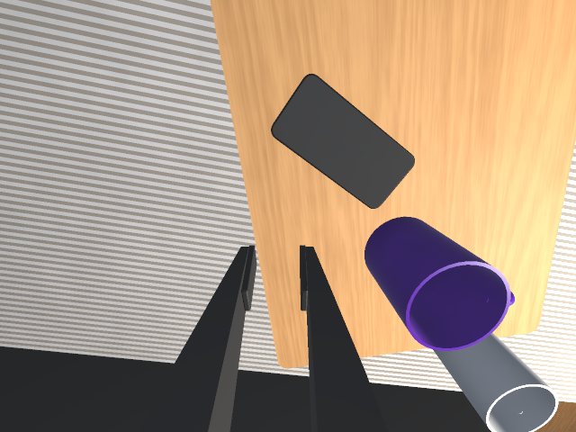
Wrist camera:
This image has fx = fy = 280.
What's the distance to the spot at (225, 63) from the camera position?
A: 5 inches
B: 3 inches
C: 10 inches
C
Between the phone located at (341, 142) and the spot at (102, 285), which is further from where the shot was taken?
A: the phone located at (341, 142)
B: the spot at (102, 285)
B
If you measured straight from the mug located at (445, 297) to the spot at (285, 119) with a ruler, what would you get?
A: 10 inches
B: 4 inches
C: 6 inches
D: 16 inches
A
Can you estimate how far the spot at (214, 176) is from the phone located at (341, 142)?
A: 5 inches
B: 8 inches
A
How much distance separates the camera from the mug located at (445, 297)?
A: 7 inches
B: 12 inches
B
